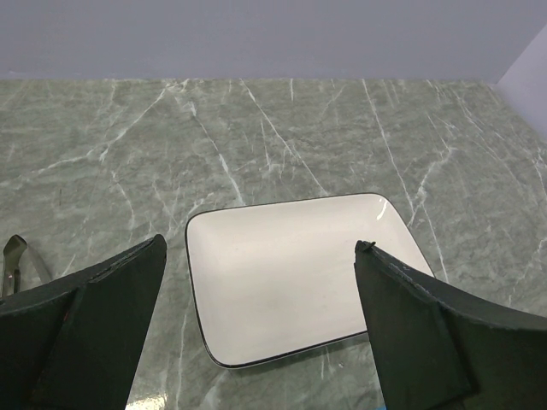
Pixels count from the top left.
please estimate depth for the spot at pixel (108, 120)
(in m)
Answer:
Looking through the camera, the spot at pixel (108, 120) is about 0.433 metres away.
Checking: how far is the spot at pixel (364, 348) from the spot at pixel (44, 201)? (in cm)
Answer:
From the spot at pixel (364, 348) to the spot at pixel (44, 201) it is 36.1 centimetres.
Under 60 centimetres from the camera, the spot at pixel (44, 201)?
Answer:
yes
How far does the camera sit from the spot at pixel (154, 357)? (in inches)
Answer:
The spot at pixel (154, 357) lies at roughly 11.2 inches from the camera.
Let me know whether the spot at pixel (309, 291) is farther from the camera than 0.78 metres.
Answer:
no
